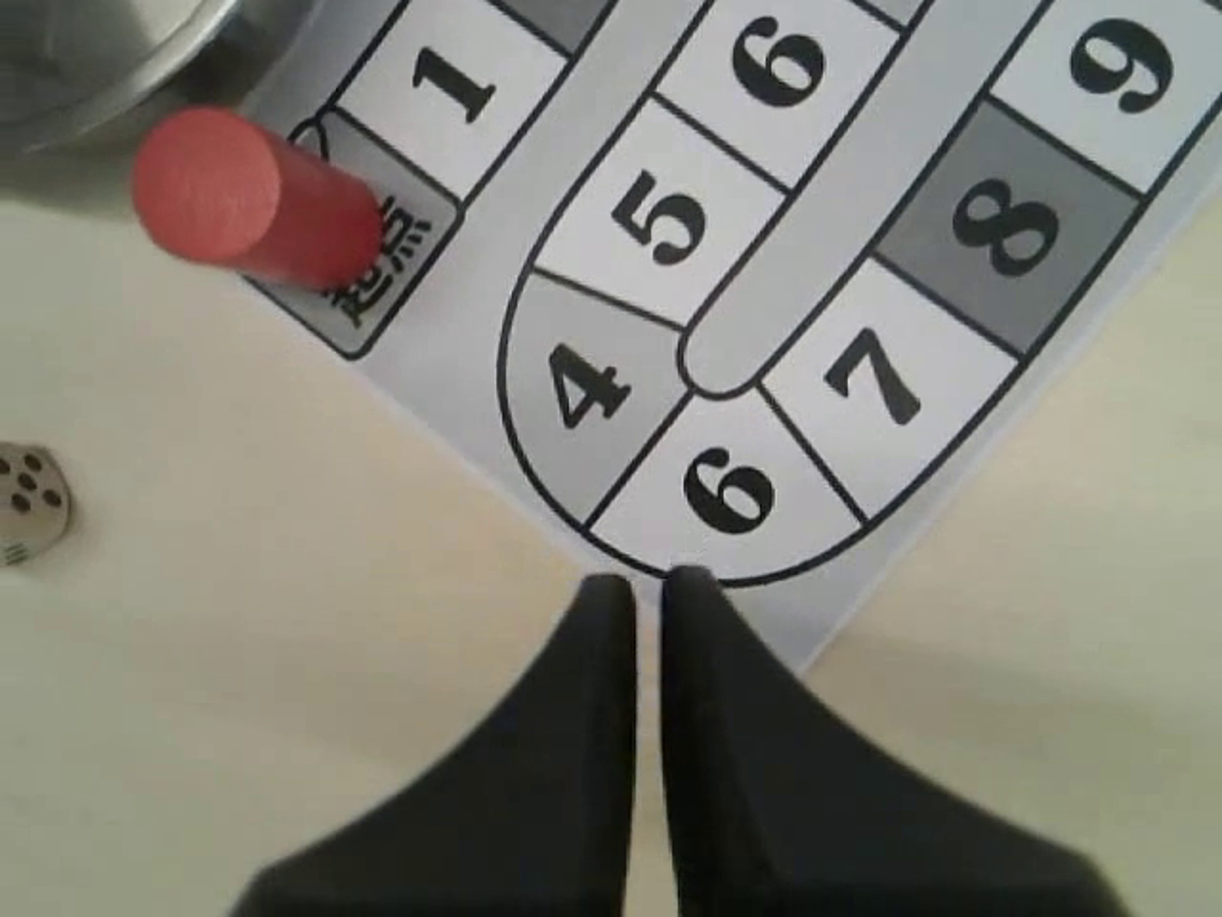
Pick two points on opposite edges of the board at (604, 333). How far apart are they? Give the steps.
Physical size ≈ 19.8 cm
Edge pixels: (310, 333), (1089, 333)
Apparent size = 1089 − 310 = 779 px
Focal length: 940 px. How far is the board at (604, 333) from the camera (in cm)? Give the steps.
Distance = focal length × physical size / apparent size = 940 × 19.8 / 779 = 23.9 cm
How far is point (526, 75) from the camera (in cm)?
24.5
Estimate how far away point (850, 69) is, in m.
0.23
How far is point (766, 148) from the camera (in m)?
0.24
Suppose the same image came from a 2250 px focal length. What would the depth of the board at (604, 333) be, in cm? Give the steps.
Distance = focal length × physical size / apparent size = 2250 × 19.8 / 779 = 57.2 cm
